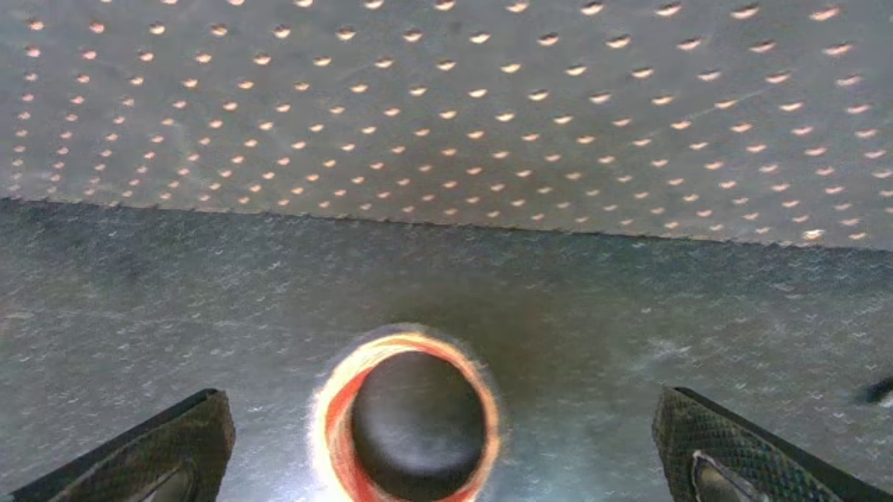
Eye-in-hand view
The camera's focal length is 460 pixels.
Q: What side-to-side motion aligns the claw with the pegboard at [643, 117]?
A: right by 84 millimeters
Q: How far do the fingertips need to slide left or right to match up with the tape roll at [398, 339]?
A: left by 25 millimeters
Q: Determine if the end effector, advanced 200 millimeters along its pointing direction, would still be short of the tape roll at [398, 339].
A: no
